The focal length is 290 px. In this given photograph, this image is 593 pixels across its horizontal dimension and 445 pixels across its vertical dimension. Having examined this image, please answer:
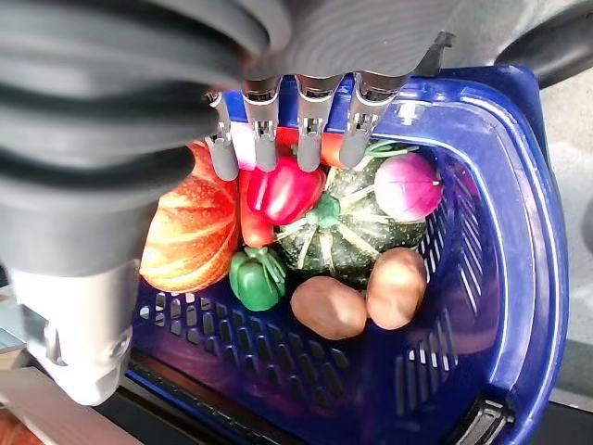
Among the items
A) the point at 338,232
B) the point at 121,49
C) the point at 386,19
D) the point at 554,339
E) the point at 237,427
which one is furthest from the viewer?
the point at 338,232

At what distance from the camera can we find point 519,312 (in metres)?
0.150

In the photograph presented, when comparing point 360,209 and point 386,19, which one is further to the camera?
point 360,209

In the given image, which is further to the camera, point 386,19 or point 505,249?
point 505,249

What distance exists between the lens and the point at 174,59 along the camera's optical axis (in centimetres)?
4.5

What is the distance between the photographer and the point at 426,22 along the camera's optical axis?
0.234 feet

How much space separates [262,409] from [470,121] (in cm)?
29.0

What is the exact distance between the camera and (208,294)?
0.417 m

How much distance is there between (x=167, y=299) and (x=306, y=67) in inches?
15.19

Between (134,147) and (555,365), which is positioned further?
(555,365)

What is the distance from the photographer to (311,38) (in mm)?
72

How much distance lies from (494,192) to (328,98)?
8.9 cm

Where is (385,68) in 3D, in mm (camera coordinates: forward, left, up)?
(90, -32, 50)

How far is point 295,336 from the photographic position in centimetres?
36.7

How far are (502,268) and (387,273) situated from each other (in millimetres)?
182

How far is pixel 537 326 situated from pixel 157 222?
0.954 ft

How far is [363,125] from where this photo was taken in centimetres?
13.8

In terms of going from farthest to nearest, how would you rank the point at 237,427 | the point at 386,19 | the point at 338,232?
the point at 338,232 > the point at 237,427 > the point at 386,19

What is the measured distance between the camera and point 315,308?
1.162ft

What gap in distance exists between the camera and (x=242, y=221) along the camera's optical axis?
1.192ft

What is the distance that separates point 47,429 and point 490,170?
40.9cm

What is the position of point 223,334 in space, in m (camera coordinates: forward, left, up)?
(0.372, 0.072, -0.126)

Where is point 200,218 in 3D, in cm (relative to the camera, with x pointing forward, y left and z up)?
(30.9, 8.4, 1.7)
